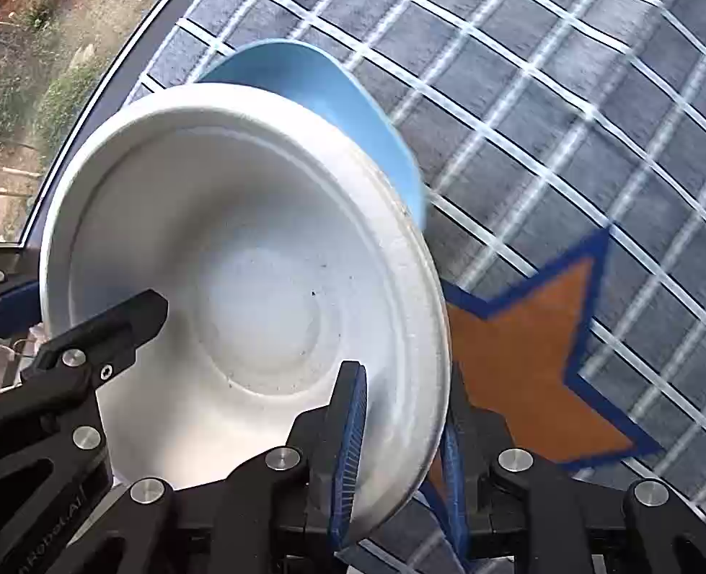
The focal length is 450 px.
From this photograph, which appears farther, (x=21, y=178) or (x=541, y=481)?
(x=21, y=178)

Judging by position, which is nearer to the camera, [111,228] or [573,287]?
[111,228]

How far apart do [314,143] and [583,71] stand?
15.1cm

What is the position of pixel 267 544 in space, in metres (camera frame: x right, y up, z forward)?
(-0.014, -0.039, 0.059)

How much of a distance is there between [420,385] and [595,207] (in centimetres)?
13.2

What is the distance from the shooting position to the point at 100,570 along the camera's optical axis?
2.08 inches

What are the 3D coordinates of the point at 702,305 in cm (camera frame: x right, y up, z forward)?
(16.2, -1.2, 16.1)

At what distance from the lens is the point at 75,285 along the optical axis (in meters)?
0.133

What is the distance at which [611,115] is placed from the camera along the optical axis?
165 millimetres

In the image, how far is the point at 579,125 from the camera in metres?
0.169

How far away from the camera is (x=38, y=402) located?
0.086 m

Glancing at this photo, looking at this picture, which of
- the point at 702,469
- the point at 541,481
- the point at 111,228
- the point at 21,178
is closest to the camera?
the point at 541,481

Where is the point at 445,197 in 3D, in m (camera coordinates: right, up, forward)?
(0.039, 0.038, 0.186)

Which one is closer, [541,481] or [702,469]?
[541,481]

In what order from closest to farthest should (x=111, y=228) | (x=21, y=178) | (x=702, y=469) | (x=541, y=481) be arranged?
(x=541, y=481)
(x=111, y=228)
(x=702, y=469)
(x=21, y=178)

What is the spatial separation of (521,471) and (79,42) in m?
1.349

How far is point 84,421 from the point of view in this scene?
0.094 meters

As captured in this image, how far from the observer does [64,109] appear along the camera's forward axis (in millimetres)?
938

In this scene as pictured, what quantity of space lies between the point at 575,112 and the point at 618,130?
0.022 metres

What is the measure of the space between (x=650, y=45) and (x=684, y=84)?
0.025 m

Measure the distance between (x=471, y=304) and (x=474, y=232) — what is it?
0.031m

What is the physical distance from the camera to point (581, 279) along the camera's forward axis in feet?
0.575

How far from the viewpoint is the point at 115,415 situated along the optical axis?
0.134m
